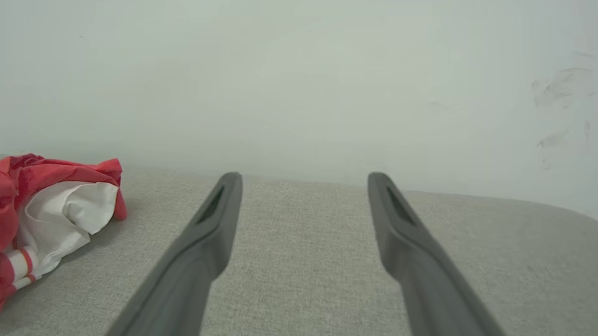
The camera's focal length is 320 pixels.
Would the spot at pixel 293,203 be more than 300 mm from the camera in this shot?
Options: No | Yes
Yes
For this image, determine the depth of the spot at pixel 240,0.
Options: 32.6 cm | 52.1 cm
52.1 cm
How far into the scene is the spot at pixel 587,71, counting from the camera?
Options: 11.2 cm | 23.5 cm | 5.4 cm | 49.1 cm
49.1 cm
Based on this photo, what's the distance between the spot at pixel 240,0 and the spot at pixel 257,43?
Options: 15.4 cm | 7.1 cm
7.1 cm
